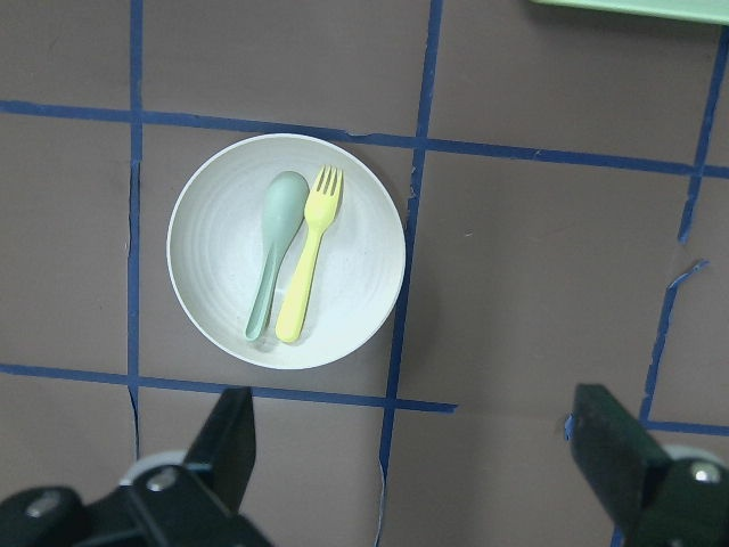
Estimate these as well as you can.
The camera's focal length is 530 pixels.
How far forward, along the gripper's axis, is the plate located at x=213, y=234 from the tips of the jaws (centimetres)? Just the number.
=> 29.7
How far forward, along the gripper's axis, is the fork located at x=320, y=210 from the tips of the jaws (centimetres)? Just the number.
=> 29.1
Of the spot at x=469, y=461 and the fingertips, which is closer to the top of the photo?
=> The fingertips
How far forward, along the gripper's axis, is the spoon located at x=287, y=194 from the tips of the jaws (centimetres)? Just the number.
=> 29.3
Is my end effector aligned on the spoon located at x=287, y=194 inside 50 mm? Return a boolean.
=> False
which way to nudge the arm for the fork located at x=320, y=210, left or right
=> left
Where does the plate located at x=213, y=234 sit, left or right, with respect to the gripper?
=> left
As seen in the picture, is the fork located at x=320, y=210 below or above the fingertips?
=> Above
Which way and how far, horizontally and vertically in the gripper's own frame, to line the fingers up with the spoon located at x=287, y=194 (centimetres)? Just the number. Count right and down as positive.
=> (-8.9, -4.3)
